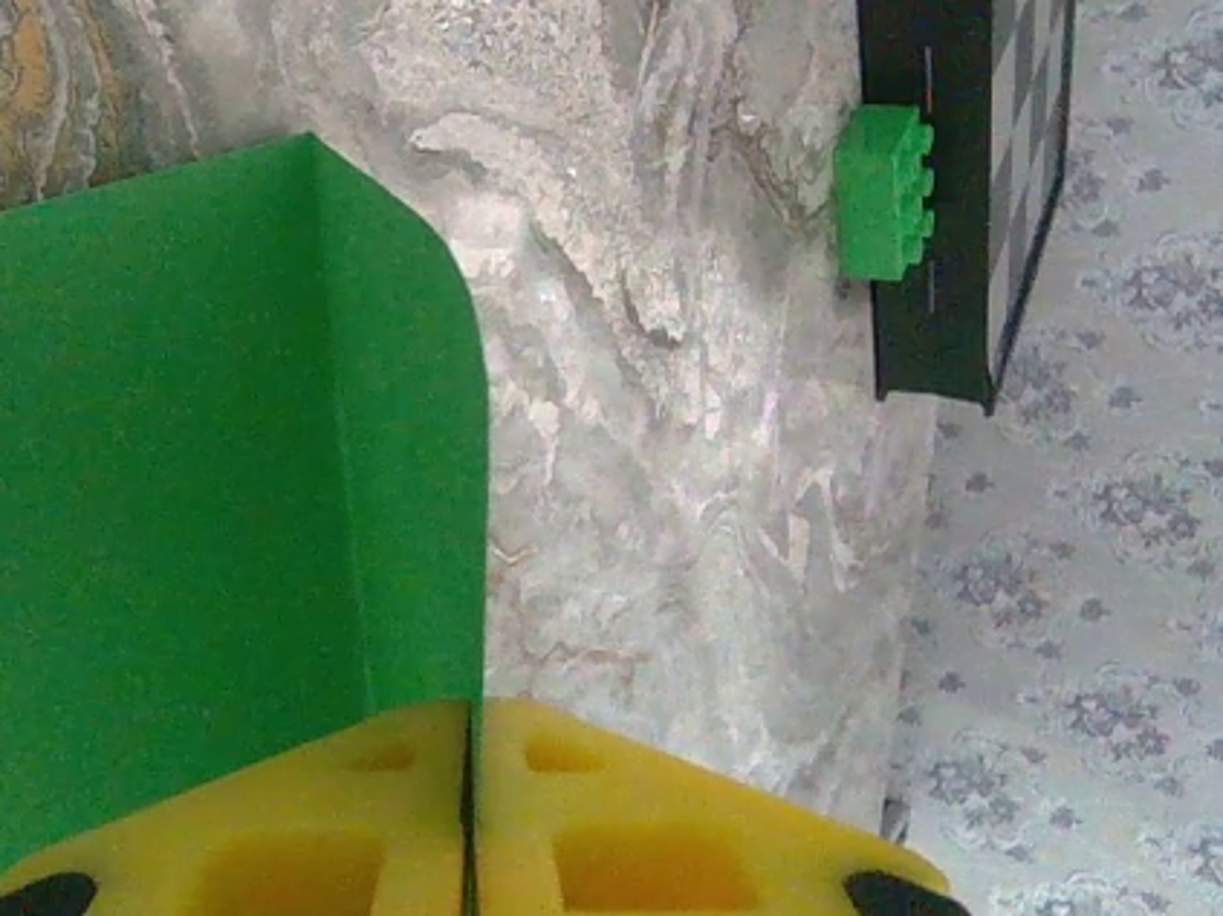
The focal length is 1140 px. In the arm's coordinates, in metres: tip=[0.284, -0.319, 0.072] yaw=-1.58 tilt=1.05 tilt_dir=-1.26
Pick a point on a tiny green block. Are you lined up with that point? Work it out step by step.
Tiny green block: pixel (883, 177)
Where the gripper would land if lowered vertically: (45, 623)
Offset right in the picture: about 0.301 m
Offset up in the picture: about 0.038 m
Picture right, in the arm's axes = (cos(yaw), sin(yaw)) = (cos(-1.58), sin(-1.58)) = (-0.009, -1.000)
Picture up, in the arm's axes = (-sin(yaw), cos(yaw)) = (1.000, -0.009)
Move = offset right * picture right + offset up * picture up = 0.301 * (-0.009, -1.000) + 0.038 * (1.000, -0.009) = (0.035, -0.301) m
Target = tip + move = (0.284, -0.319) + (0.035, -0.301) = (0.319, -0.620) m
Length of the move = sqrt(0.035^2 + (-0.301)^2) = 0.303 m
Lined up (within 0.02 m)? 0.303 >= 0.02, so no
